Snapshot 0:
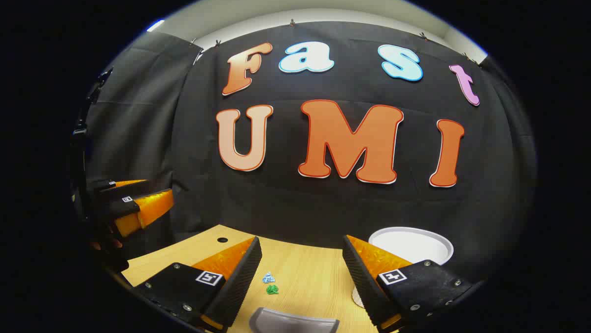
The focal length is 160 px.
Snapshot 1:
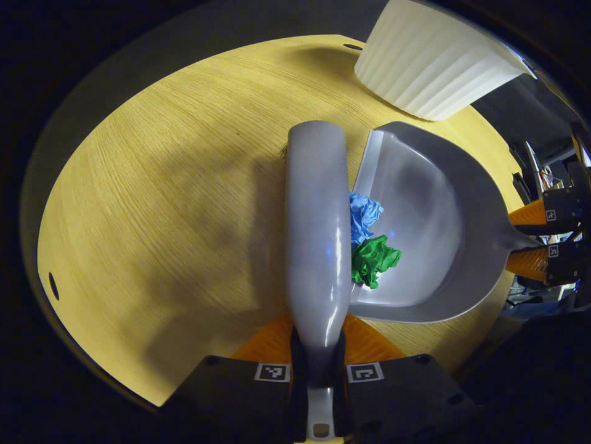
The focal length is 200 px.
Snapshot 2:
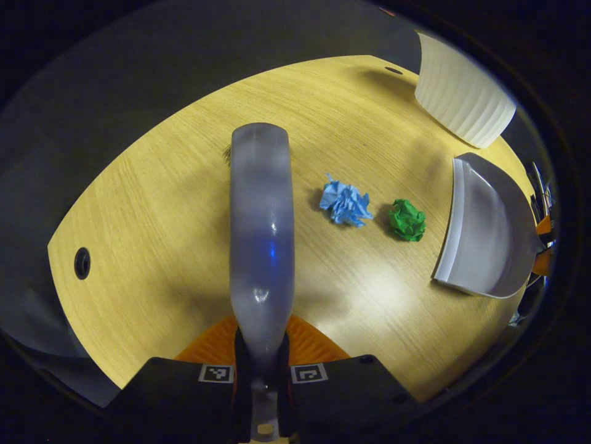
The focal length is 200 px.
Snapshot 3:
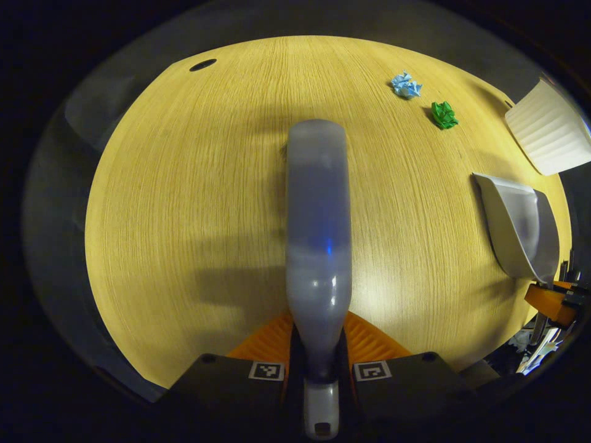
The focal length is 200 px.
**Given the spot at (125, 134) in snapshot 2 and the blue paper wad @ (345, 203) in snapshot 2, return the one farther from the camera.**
spot at (125, 134) in snapshot 2

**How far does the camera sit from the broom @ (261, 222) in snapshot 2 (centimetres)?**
9.7

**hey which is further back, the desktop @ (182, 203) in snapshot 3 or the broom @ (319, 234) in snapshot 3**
desktop

